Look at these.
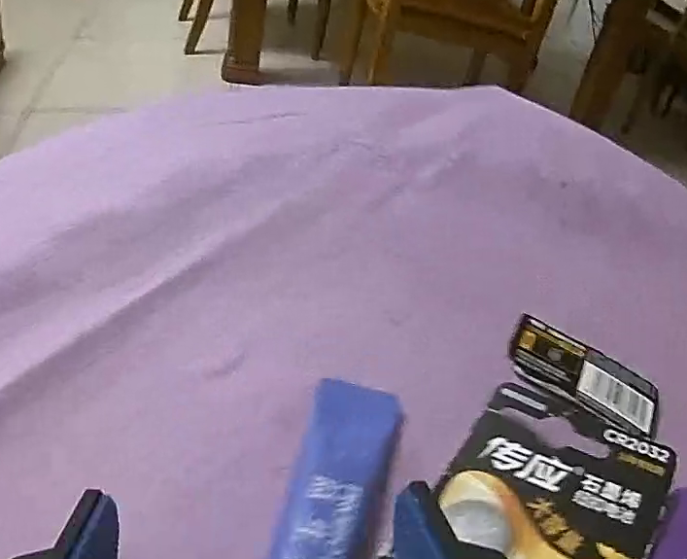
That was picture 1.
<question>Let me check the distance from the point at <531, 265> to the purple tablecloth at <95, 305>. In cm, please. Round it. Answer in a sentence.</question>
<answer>The point at <531, 265> and the purple tablecloth at <95, 305> are 16 cm apart.</answer>
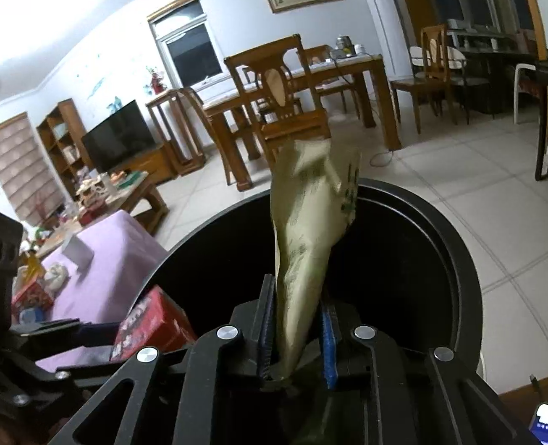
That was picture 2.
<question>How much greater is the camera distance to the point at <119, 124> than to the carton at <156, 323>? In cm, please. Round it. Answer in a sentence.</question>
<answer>The offset in depth of the point at <119, 124> relative to the carton at <156, 323> is 280 cm.</answer>
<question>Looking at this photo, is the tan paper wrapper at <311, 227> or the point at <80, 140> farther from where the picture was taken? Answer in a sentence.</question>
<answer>Checking the tan paper wrapper at <311, 227> against the point at <80, 140>, the farther from the camera turns out to be the point at <80, 140>.</answer>
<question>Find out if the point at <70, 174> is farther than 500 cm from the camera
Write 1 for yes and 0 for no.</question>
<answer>0</answer>
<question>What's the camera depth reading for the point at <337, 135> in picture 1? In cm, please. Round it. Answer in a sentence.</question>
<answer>From where the picture was taken, the point at <337, 135> in picture 1 is about 27 cm away.</answer>
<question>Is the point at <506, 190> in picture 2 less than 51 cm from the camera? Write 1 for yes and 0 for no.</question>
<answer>0</answer>
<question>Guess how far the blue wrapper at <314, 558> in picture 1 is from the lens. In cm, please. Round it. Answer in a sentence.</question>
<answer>The distance from the camera to the blue wrapper at <314, 558> in picture 1 is 12 cm.</answer>
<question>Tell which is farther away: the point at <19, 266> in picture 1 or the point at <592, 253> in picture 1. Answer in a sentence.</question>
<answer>Comparing the point at <592, 253> in picture 1 and the point at <19, 266> in picture 1, the more distant object is the point at <592, 253> in picture 1.</answer>
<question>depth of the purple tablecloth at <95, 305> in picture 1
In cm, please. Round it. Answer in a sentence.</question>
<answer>Judging by eye, the purple tablecloth at <95, 305> in picture 1 is 17 cm from the camera.</answer>
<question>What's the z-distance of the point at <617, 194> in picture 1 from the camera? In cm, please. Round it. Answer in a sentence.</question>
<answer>The distance from the camera to the point at <617, 194> in picture 1 is 29 cm.</answer>
